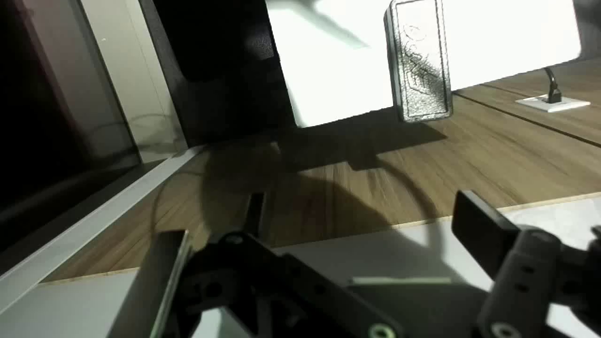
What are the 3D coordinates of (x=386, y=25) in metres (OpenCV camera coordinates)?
(0.095, -0.158, 0.377)

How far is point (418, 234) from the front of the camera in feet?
1.505

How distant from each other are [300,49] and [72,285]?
1.679 feet

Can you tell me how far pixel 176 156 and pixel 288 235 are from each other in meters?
0.947

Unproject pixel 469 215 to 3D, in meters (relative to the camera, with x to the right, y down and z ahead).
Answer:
(0.072, 0.019, 0.146)

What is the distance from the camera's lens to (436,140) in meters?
0.766

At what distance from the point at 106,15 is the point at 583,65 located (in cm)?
159.0

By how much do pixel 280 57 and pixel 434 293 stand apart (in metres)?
0.359

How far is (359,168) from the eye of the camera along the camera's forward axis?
28.83 inches

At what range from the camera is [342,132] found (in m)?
1.051

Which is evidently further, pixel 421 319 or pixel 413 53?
pixel 413 53

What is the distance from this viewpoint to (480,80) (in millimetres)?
354

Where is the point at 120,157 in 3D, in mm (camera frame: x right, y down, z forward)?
(-700, -50, 1348)

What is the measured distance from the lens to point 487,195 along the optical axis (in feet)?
1.616

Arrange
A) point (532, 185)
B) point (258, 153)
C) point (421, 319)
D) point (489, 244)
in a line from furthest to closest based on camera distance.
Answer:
1. point (258, 153)
2. point (532, 185)
3. point (489, 244)
4. point (421, 319)

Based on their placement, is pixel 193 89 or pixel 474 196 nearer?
pixel 474 196

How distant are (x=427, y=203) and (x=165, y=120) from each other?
3.775ft

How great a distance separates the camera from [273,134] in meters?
1.271

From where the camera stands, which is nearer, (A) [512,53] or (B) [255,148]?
(A) [512,53]

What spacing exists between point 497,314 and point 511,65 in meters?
0.353

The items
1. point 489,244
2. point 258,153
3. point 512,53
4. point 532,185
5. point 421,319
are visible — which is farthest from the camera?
point 258,153

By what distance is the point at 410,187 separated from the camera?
584mm

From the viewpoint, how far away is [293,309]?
0.272ft
